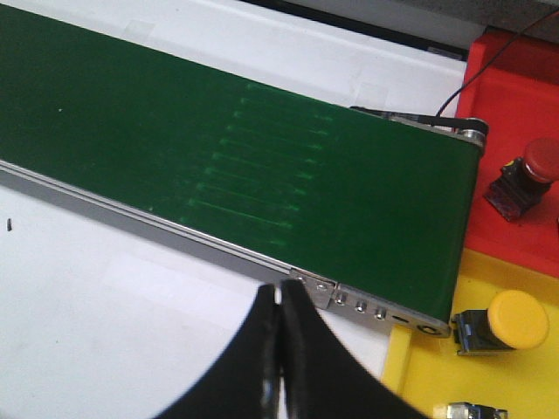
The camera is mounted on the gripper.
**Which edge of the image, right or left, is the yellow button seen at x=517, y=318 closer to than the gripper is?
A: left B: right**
B

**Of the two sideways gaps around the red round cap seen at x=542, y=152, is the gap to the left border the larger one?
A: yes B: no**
A

